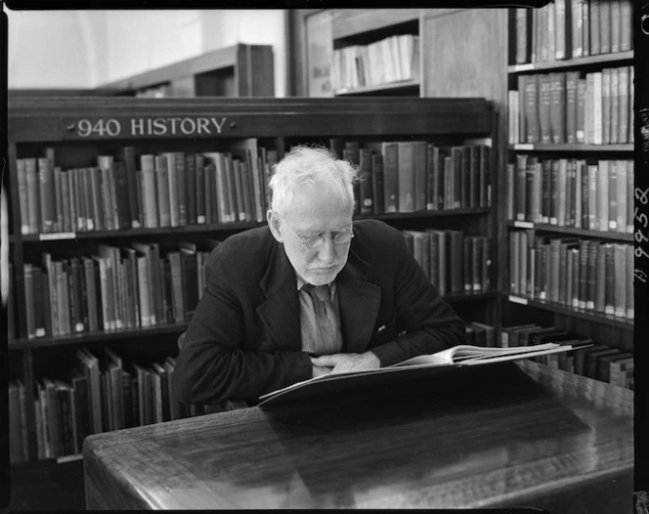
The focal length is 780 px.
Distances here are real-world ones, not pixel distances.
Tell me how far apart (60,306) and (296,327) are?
121cm

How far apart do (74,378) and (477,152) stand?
1731 mm

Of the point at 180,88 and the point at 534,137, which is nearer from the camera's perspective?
the point at 534,137

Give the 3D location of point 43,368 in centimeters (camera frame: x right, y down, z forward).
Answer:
(-95, 38, 264)

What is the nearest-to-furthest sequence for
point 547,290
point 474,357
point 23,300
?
point 474,357, point 23,300, point 547,290

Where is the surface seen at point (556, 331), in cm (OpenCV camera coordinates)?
(86, 28, 290)

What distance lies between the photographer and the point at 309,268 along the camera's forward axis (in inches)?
60.9

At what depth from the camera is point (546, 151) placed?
3.10m

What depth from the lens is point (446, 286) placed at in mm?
3109

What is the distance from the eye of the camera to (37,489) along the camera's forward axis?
8.21 ft

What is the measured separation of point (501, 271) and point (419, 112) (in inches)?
28.9

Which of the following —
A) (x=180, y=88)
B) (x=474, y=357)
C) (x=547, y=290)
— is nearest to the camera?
(x=474, y=357)

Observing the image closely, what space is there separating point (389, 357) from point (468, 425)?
49 cm

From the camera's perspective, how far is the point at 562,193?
2.89 m

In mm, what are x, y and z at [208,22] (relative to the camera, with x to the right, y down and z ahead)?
(-792, -1601, 5332)

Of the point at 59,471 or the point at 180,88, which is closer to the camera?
the point at 59,471

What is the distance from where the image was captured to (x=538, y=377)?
1355 mm

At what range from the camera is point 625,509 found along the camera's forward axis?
96cm

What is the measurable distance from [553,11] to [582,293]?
102cm

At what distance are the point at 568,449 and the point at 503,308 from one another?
2185 millimetres

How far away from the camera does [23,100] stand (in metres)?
2.38

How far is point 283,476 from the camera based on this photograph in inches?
37.1

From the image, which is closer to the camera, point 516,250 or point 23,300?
point 23,300
